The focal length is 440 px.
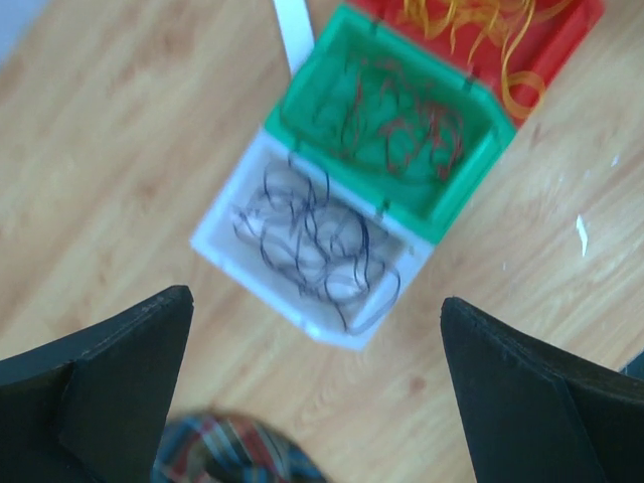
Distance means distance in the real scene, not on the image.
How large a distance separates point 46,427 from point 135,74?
48.2 centimetres

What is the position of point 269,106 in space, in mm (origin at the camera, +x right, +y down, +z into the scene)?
(-54, -139, 447)

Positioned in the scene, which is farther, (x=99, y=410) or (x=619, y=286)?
(x=619, y=286)

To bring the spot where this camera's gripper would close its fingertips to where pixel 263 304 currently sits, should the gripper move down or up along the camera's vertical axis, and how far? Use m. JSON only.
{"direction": "down", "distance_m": 0.046}

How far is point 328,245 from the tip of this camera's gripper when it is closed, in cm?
28.1

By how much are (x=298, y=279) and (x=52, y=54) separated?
0.385 meters

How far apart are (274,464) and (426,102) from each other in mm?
376

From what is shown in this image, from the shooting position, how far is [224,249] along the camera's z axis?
14.96 inches

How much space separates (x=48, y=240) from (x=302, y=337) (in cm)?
31.8

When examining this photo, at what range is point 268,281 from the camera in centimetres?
38.8

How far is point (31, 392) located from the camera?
0.066 meters

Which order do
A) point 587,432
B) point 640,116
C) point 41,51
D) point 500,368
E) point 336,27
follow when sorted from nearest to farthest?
point 587,432 < point 500,368 < point 336,27 < point 640,116 < point 41,51

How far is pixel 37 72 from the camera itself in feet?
1.619

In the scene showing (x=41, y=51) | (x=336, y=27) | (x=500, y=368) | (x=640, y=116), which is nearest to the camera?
(x=500, y=368)

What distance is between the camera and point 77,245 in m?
0.492

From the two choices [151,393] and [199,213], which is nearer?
[151,393]

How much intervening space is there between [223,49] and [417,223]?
0.276m

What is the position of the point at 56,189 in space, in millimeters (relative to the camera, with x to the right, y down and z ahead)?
(-306, -60, 494)

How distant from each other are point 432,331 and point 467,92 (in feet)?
0.727

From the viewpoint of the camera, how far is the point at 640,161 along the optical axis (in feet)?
1.273

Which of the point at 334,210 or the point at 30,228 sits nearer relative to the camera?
the point at 334,210

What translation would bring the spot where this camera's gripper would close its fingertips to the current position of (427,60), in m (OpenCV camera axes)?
(0.085, -0.162, 0.195)

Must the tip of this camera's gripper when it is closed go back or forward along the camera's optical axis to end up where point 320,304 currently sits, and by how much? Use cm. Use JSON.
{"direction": "forward", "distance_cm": 26.1}

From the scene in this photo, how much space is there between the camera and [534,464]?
3.28 inches

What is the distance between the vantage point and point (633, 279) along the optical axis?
39.2cm

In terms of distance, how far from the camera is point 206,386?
0.469 metres

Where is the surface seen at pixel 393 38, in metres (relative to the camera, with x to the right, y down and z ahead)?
(0.057, -0.162, 0.348)
